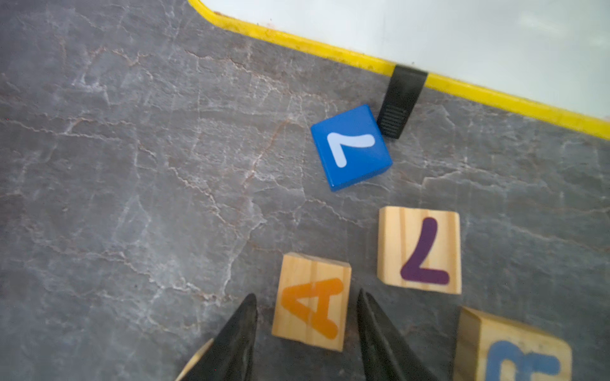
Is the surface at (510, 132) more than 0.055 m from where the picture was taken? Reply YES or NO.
YES
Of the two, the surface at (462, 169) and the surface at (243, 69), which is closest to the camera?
the surface at (462, 169)
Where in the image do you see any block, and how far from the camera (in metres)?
(311, 301), 0.086 m
